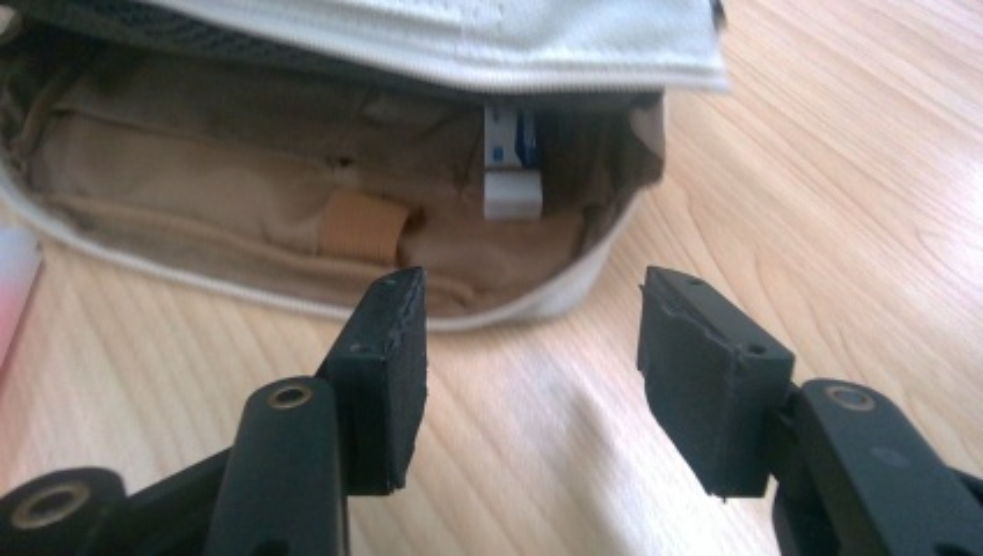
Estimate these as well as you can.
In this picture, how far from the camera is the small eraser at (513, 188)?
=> 15 centimetres
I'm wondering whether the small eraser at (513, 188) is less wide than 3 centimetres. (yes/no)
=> yes
